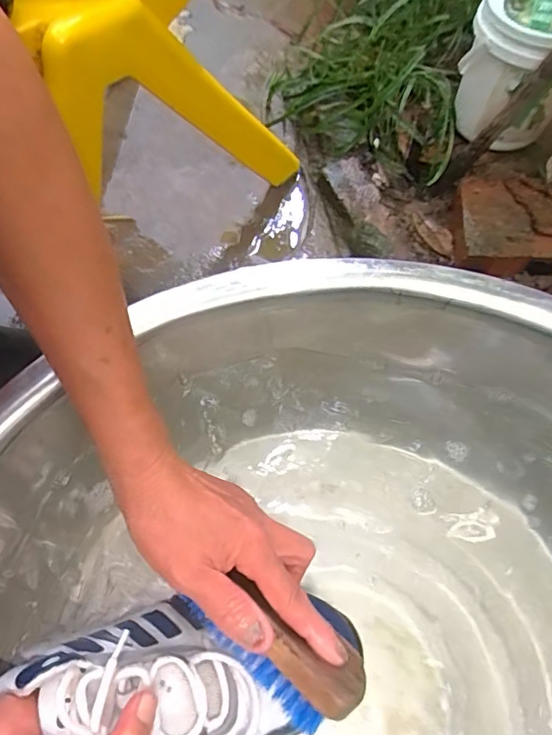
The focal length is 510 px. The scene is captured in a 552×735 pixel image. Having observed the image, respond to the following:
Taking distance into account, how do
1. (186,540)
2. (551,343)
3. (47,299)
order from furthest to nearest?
(551,343) > (186,540) > (47,299)

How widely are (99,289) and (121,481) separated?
0.351 feet

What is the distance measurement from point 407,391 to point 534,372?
9.4cm

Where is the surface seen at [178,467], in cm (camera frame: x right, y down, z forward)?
(-5.9, 6.0, 29.6)

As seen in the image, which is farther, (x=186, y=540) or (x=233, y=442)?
(x=233, y=442)

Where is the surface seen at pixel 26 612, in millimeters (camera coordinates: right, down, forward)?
(-186, 183, 349)

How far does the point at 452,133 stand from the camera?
0.630 metres

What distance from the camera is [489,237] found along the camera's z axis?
0.568 m

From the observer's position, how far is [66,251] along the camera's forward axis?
0.239 m

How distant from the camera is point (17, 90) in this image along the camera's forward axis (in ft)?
0.713

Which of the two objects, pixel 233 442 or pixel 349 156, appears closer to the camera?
pixel 233 442

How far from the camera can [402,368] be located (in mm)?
452

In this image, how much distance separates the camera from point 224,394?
425mm

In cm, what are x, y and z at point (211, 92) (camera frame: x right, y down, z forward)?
(-6.0, -24.4, 46.5)

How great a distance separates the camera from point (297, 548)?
319 millimetres

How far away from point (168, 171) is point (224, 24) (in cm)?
22.5

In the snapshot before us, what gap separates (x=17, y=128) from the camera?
21.7 centimetres

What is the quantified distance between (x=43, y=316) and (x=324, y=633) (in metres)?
0.233

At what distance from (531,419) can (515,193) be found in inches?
11.20

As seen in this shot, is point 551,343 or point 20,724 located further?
point 551,343

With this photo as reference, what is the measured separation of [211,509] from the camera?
0.285 m

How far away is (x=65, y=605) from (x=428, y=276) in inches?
14.46

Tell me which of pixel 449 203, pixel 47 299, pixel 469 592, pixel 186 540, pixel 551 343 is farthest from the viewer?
pixel 449 203
